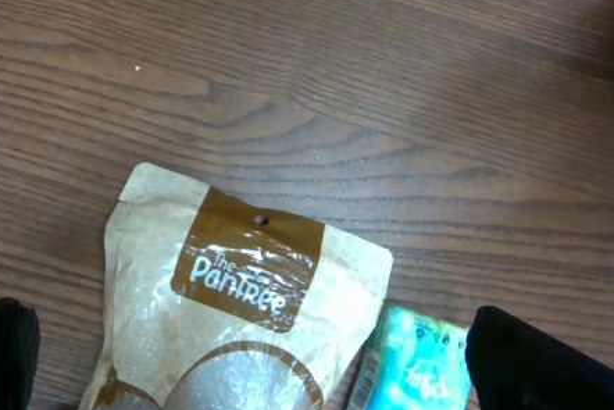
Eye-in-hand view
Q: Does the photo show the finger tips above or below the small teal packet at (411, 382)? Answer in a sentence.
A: The finger tips appear above the small teal packet at (411, 382) in the photo.
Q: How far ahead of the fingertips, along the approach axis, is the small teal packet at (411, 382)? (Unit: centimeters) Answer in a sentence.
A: Looking down the gripper's axis, the fingertips are behind the small teal packet at (411, 382) by 8.7 cm.
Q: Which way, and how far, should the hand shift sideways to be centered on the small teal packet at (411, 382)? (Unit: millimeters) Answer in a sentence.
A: The off-center distance of the small teal packet at (411, 382) from the gripper centerline is 84 mm right.
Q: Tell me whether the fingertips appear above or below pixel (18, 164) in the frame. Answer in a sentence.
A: The fingertips appear below pixel (18, 164) in the frame.
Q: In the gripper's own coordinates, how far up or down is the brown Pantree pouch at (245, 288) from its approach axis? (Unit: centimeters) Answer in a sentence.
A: The TCP, moving up or down in the tool frame to center on the brown Pantree pouch at (245, 288), needs to go 8.4 cm down.
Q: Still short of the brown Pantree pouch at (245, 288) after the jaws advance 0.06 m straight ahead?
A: yes
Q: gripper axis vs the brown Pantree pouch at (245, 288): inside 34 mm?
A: no
